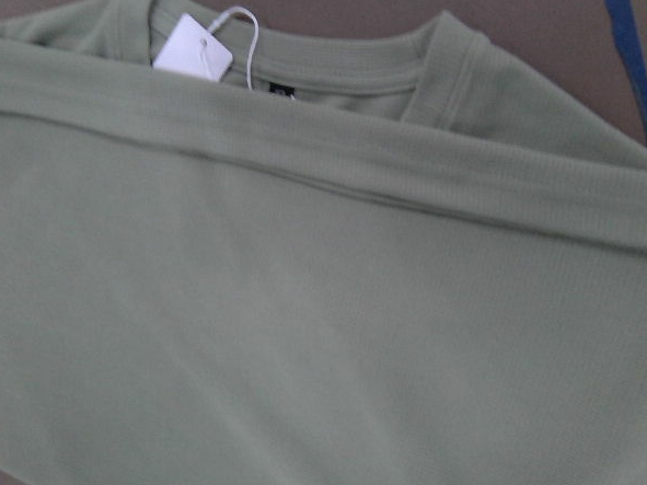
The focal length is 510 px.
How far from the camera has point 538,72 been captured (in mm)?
241

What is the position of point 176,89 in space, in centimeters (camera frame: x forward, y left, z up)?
(28.5, 8.3, 8.7)

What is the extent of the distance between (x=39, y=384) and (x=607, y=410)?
0.352 metres

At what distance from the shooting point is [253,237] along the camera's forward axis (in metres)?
0.290

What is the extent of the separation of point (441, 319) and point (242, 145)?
0.145 meters

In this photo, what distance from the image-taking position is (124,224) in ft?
1.029

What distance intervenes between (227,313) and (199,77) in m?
0.138

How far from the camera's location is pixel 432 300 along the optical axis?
27.1 centimetres

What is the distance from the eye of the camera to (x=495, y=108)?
0.249 meters

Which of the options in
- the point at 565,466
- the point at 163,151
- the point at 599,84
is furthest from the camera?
the point at 163,151

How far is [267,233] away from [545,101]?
15.9cm

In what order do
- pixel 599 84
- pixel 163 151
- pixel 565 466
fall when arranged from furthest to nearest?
pixel 163 151 → pixel 565 466 → pixel 599 84

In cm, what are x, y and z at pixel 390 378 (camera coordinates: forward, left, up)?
(28.4, -3.7, -7.6)

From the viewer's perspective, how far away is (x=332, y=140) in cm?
27.3

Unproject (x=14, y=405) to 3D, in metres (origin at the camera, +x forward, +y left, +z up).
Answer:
(0.358, 0.219, -0.116)

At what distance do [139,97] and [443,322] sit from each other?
21.4 centimetres

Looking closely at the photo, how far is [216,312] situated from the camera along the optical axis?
0.998ft

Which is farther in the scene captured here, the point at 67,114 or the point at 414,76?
the point at 67,114

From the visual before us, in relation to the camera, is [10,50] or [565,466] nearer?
[565,466]

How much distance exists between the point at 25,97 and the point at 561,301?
336mm

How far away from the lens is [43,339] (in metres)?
0.344

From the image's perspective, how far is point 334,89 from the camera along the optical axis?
0.270 meters

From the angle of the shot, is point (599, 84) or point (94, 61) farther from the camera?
point (94, 61)
